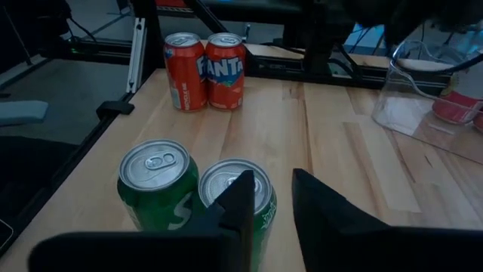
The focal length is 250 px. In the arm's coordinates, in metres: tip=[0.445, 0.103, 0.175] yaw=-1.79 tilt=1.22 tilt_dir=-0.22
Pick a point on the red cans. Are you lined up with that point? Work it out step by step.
Red cans: pixel (205, 69)
Where the gripper would land if lowered vertically: below the image
Error right in the image ≈ -0.074 m
Error up in the image ≈ 0.315 m
Image right, in the arm's axes = (cos(yaw), sin(yaw)) = (cos(-1.79), sin(-1.79)) = (-0.217, -0.976)
Image up, in the arm's axes = (-sin(yaw), cos(yaw)) = (0.976, -0.217)
Move = error right × image right + error up × image up = -0.074 × (-0.217, -0.976) + 0.315 × (0.976, -0.217) = (0.323, 0.004) m
New position = tip + move = (0.445, 0.103) + (0.323, 0.004) = (0.768, 0.107) m
Distance to move = √(0.323² + 0.004²) = 0.323 m
Lined up (within 0.02 m)? 0.323 ≥ 0.02, so no
